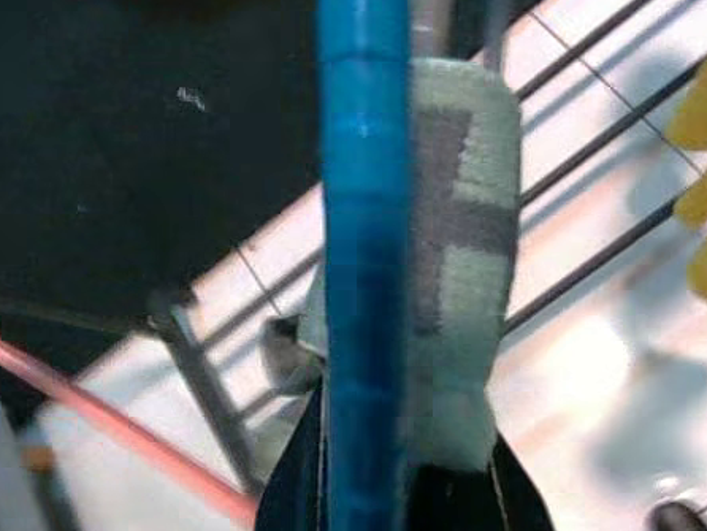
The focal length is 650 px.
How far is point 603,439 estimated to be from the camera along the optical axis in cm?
80.9

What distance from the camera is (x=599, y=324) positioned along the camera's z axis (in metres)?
0.845

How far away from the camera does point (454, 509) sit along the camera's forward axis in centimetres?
7.2

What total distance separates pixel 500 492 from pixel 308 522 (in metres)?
0.023

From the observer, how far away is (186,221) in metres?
0.929

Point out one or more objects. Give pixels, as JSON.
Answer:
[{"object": "blue hanger", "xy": [363, 227]}]

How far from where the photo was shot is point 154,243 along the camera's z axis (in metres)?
0.937

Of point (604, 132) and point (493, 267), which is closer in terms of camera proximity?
point (493, 267)

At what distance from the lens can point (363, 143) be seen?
0.061m

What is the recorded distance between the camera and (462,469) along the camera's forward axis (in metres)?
0.077

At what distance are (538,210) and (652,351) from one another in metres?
0.235

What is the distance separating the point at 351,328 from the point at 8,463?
35.16 inches

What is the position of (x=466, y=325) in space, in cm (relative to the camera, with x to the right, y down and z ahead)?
(1.4, 0.8, 7.9)

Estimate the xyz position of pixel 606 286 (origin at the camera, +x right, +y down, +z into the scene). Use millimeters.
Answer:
(334, 28, 856)

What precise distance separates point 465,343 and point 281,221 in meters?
0.819

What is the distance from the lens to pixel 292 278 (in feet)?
2.837

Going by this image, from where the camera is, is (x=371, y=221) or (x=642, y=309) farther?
(x=642, y=309)
